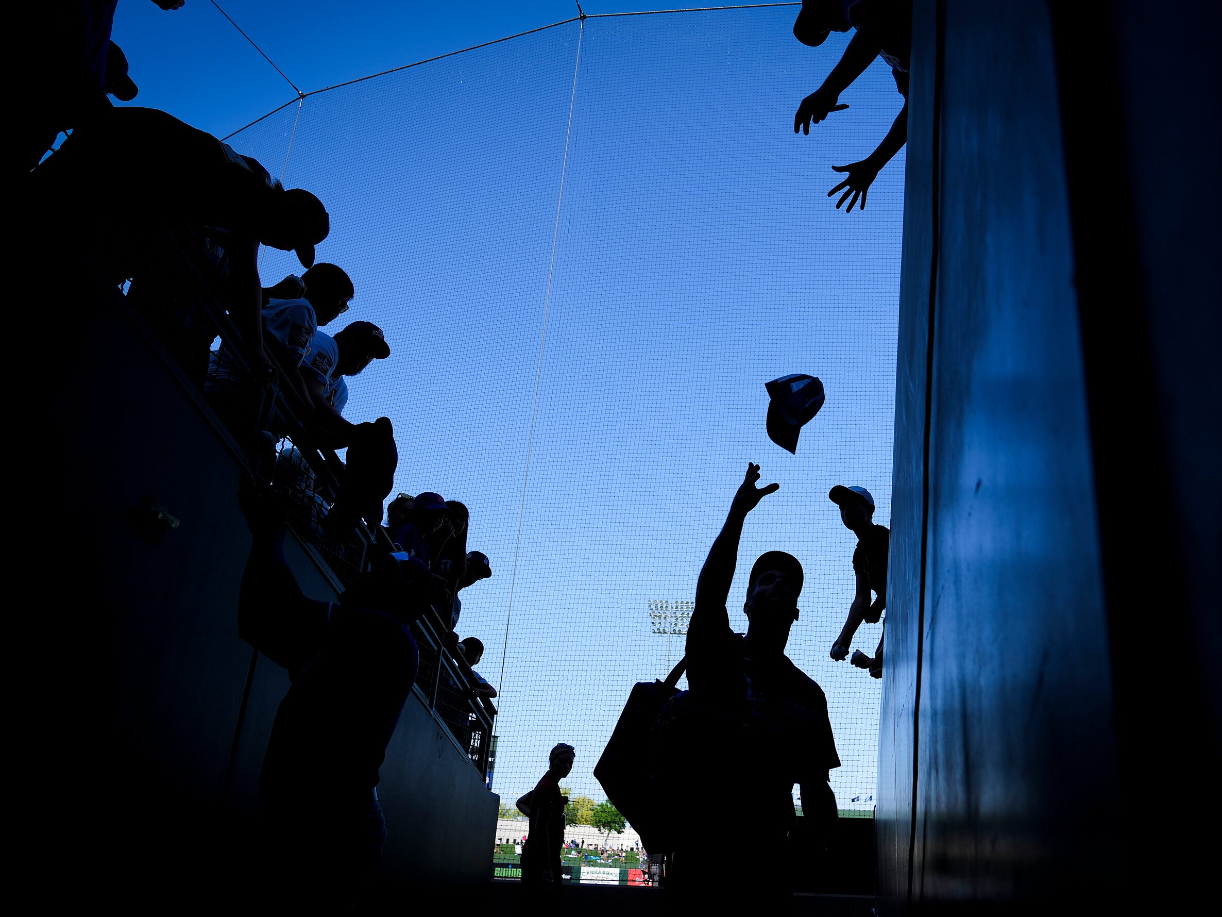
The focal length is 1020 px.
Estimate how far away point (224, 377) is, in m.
4.96
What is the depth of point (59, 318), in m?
3.46
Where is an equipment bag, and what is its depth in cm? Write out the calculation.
Position in the image: (638, 757)
Edge pixels: (643, 848), (646, 682)
Size in pixels = sqrt((646 - 643)^2 + (848 - 682)^2) = 166 px
Real size: about 54.0 cm
Depth = focal length * real size / size in pixels = 1020 * 54.0 / 166 = 331.8 cm
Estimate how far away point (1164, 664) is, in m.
0.98
